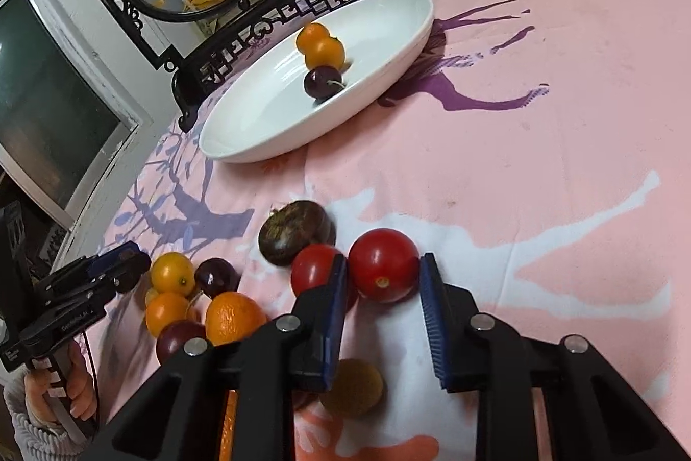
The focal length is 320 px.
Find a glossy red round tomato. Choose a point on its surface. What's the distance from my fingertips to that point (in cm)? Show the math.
Where the fingertips would meet: at (388, 271), depth ≈ 12.9 cm
Glossy red round tomato: at (383, 265), depth ≈ 11.2 cm
Forward = object depth - fingertip depth = 11.2 - 12.9 = -1.7 cm
Right of the fingertips ≈ -0.2 cm
Down from the fingertips ≈ -0.7 cm
Distance = √(forward² + right² + down²) = √((-1.7)² + (-0.2)² + (-0.7)²) = 1.8 cm
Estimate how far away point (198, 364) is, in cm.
5.5
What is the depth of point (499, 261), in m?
0.120
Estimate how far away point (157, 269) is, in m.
0.174
